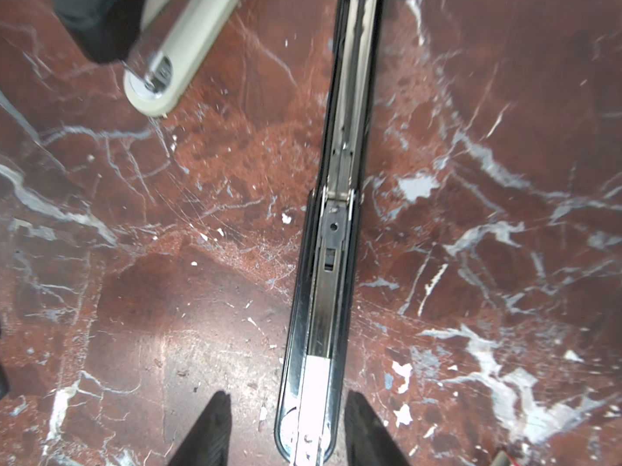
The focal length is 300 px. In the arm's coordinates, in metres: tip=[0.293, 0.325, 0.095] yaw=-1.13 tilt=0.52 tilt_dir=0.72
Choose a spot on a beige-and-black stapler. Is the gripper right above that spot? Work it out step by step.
Beige-and-black stapler: pixel (175, 51)
Spot straight below the gripper: (301, 335)
Error right in the picture ≈ -0.076 m
Error up in the picture ≈ 0.161 m
Picture right, in the arm's axes = (cos(yaw), sin(yaw)) = (cos(-1.13), sin(-1.13)) = (0.427, -0.904)
Picture up, in the arm's axes = (-sin(yaw), cos(yaw)) = (0.904, 0.427)
Move = error right × picture right + error up × picture up = -0.076 × (0.427, -0.904) + 0.161 × (0.904, 0.427) = (0.113, 0.137) m
Target = tip + move = (0.293, 0.325) + (0.113, 0.137) = (0.406, 0.462) m
Length of the move = √(0.113² + 0.137²) = 0.178 m
Lined up (within 0.02 m)? 0.178 ≥ 0.02, so no
